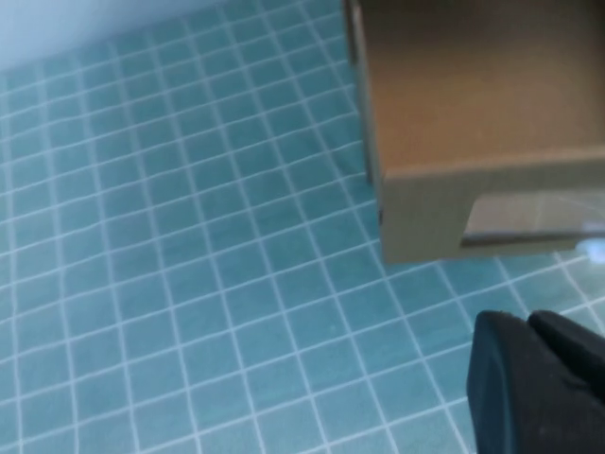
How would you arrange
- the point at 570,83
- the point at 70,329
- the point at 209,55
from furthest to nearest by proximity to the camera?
1. the point at 209,55
2. the point at 70,329
3. the point at 570,83

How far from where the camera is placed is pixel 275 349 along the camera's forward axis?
0.485m

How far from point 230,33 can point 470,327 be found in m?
0.454

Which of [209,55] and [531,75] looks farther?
[209,55]

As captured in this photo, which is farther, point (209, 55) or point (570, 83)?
point (209, 55)

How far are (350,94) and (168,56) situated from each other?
0.762ft

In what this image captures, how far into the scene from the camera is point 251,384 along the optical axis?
47.1 centimetres

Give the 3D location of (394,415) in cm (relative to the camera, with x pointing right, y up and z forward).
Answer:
(7.5, -13.9, 44.3)

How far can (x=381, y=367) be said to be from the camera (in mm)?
465

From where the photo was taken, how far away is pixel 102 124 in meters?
0.652

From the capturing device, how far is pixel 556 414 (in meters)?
0.078

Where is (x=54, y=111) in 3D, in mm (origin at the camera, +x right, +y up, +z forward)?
(-282, 144, 673)

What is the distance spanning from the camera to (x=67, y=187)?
0.610 meters

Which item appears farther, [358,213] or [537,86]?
[358,213]

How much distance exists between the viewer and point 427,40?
440 mm

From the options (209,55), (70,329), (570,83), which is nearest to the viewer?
(570,83)

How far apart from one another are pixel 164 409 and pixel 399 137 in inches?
11.21

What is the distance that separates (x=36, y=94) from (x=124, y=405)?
1.359 feet

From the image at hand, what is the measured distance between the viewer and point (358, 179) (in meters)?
0.566

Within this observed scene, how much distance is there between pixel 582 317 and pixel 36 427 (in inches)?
17.88

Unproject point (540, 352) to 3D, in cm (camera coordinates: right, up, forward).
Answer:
(4.1, -2.0, 9.7)

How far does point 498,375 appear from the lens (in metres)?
0.094

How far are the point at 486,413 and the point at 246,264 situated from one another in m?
0.435
